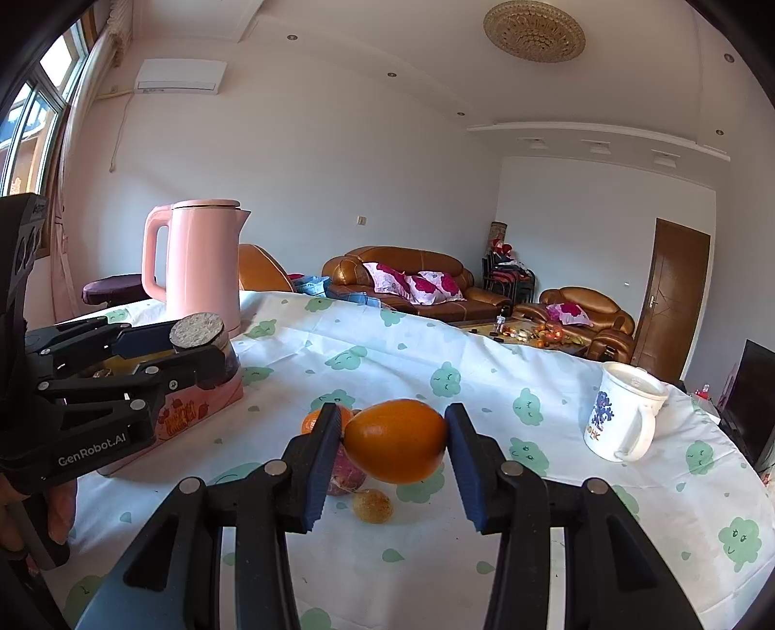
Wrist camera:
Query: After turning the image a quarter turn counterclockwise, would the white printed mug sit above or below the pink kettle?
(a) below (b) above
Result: (b)
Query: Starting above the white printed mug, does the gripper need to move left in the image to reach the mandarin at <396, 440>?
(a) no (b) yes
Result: (b)
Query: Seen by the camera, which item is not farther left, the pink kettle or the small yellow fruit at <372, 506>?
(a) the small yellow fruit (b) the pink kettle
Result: (a)
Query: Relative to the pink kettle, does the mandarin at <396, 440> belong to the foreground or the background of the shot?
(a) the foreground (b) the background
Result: (a)
